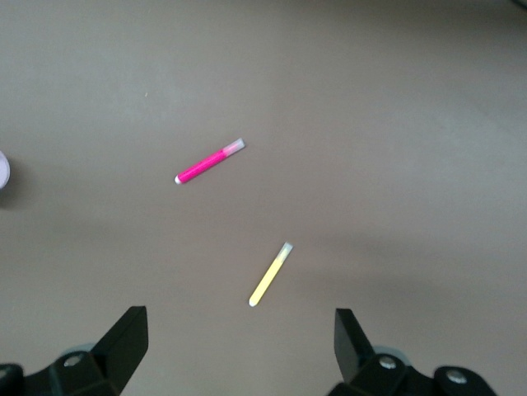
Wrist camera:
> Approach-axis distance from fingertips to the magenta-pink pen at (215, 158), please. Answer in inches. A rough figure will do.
16
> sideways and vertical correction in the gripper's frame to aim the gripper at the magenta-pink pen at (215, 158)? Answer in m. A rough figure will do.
0.07 to the left; 0.08 up
